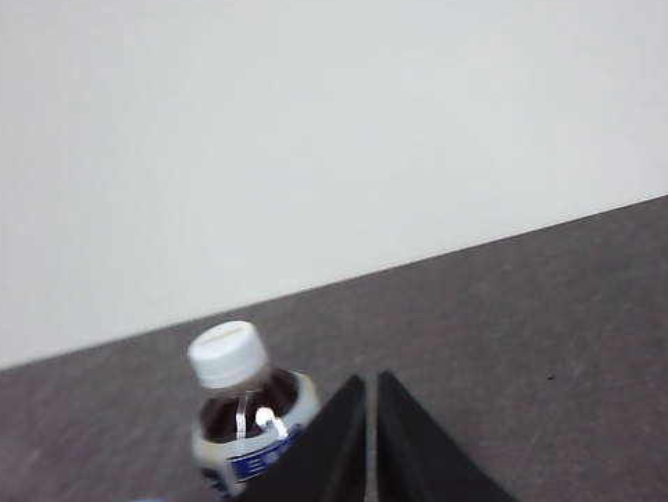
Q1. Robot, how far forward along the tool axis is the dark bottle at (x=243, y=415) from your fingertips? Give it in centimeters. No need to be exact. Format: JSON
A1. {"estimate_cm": 12}

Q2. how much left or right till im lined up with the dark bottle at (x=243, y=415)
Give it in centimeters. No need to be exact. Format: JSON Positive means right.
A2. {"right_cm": -5}

